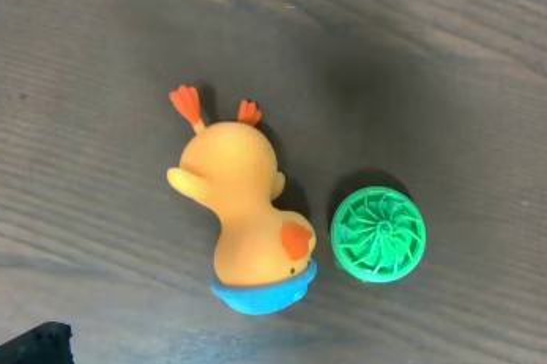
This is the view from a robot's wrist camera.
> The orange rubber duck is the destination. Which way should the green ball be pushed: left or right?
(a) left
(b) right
(a)
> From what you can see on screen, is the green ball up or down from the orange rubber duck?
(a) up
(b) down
(b)
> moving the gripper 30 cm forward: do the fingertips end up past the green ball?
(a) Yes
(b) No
(a)
